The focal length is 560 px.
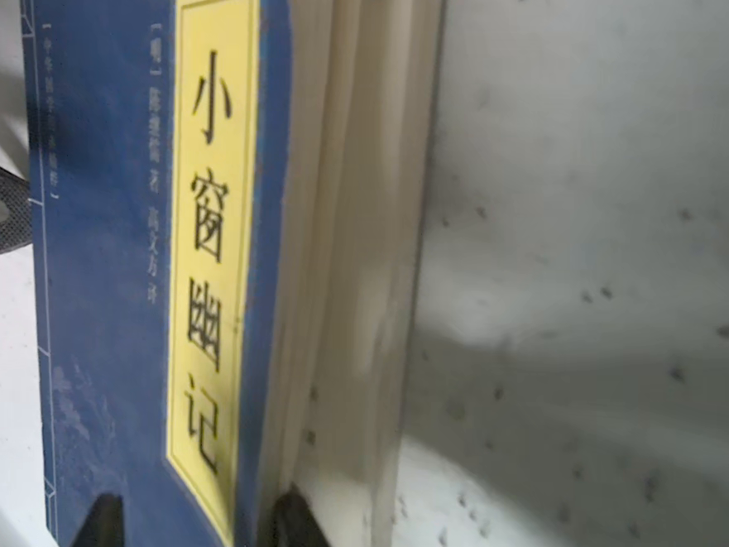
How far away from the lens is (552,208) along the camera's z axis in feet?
0.316

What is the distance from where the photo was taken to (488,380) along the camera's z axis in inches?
4.32

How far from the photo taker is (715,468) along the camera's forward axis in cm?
9.8

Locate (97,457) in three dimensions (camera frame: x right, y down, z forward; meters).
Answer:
(-0.072, 0.047, 0.144)

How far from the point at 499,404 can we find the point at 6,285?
0.181 meters

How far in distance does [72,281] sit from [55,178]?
0.028 metres

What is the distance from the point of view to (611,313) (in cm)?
9.8

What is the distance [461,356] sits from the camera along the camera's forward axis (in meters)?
0.111

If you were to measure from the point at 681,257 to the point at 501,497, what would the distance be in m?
0.049

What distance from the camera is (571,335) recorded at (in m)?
0.101

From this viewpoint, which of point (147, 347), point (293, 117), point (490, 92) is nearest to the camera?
point (293, 117)

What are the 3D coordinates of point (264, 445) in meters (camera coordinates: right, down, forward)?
(-0.016, 0.024, 0.086)

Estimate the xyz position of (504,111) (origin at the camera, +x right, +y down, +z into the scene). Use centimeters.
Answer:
(2.0, -2.4, 9.5)

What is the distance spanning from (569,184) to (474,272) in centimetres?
2.0

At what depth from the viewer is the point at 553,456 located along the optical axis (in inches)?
4.25

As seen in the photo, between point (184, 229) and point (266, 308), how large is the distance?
24 millimetres

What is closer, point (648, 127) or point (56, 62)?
point (648, 127)

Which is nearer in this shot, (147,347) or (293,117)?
(293,117)

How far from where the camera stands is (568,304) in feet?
0.327

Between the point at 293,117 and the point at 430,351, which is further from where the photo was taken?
the point at 430,351

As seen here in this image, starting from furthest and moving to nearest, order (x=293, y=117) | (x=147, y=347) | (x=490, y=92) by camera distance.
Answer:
(x=147, y=347)
(x=490, y=92)
(x=293, y=117)

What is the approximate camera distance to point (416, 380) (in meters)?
0.117
